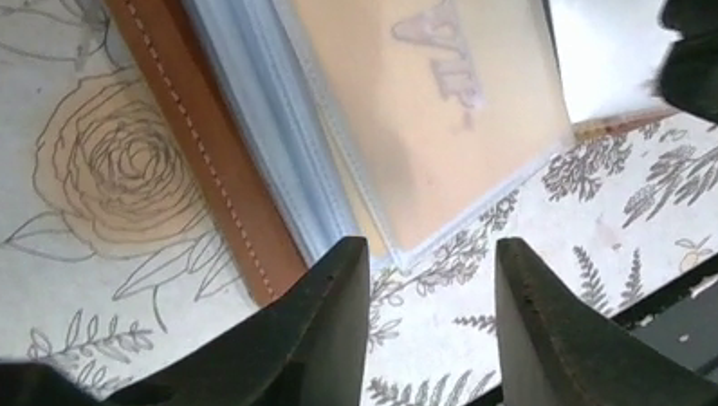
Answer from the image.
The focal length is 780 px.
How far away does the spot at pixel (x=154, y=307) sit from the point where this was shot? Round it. around 17 cm
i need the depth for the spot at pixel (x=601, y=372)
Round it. around 8 cm
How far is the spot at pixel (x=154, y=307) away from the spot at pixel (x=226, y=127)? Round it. around 5 cm
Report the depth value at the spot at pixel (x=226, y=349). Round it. around 9 cm
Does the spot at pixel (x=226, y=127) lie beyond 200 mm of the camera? no
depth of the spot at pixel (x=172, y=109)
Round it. around 15 cm
